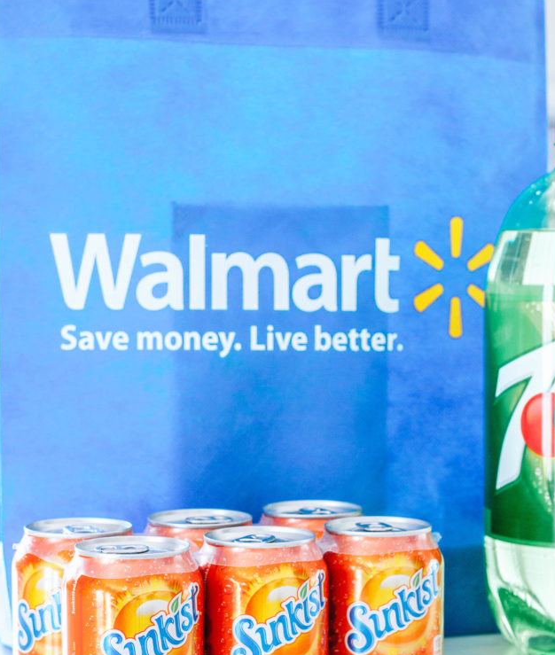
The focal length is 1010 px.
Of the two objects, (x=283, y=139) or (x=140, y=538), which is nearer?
(x=140, y=538)

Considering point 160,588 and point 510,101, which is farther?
point 510,101

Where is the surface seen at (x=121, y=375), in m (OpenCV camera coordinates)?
(-0.12, 0.04, 0.81)

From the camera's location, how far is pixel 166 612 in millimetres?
590

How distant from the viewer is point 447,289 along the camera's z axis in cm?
85

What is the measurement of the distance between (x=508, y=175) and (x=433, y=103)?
0.30 feet

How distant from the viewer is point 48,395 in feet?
2.61

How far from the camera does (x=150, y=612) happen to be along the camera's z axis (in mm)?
586

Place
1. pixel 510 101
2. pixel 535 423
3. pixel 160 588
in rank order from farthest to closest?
pixel 510 101
pixel 535 423
pixel 160 588

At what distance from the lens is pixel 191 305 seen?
0.81m

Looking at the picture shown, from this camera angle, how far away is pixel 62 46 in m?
0.79

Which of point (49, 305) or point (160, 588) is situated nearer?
point (160, 588)

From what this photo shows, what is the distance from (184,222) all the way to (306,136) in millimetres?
122

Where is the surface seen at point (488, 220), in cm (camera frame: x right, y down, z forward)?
(18, -9, 86)

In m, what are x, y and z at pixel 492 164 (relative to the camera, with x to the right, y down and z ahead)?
(0.18, -0.14, 0.86)

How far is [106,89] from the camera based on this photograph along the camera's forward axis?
0.80m

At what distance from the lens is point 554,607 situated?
0.80 m

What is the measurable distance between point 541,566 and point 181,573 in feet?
1.12

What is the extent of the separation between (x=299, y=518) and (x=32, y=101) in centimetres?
38

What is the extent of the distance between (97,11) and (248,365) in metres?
0.30

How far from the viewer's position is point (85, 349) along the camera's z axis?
80 centimetres

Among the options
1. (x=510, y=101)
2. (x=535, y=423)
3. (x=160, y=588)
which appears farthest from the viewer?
(x=510, y=101)

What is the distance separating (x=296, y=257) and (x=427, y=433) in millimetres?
186
